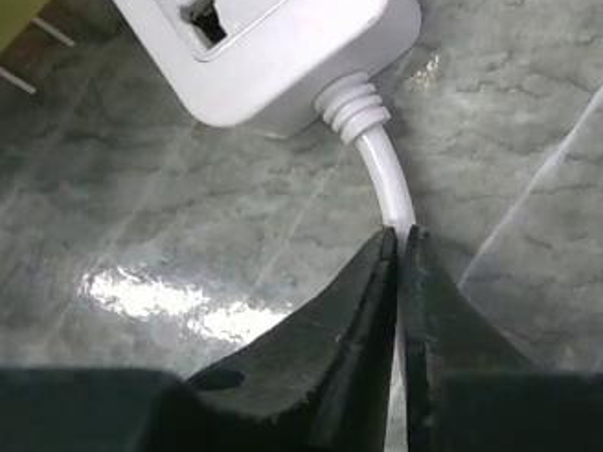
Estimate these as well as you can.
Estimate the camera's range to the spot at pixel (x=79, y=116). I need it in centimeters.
Approximately 18.7 centimeters.
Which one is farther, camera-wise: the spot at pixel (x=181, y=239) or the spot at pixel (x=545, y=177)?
The spot at pixel (x=181, y=239).
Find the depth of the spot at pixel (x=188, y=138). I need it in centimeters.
Approximately 17.9 centimeters.
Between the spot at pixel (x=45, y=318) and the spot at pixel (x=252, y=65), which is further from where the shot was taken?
The spot at pixel (x=45, y=318).
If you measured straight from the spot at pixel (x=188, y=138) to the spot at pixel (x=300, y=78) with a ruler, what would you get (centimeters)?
Approximately 4.9 centimeters.
